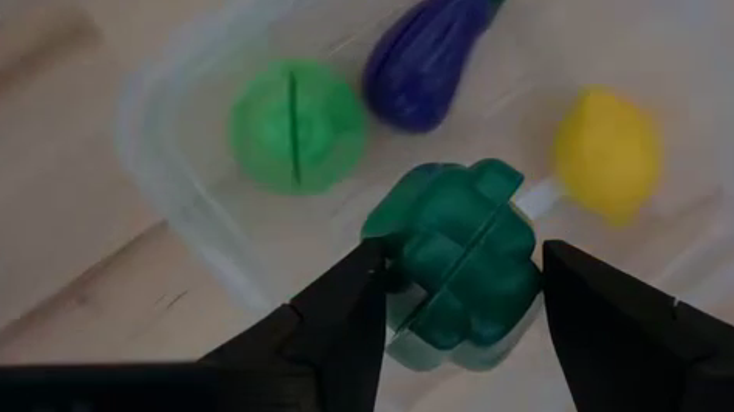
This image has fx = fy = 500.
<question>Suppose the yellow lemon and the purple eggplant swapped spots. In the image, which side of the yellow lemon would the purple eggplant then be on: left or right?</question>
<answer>Right.</answer>
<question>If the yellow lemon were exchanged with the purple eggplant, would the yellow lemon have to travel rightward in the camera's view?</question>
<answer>No.</answer>
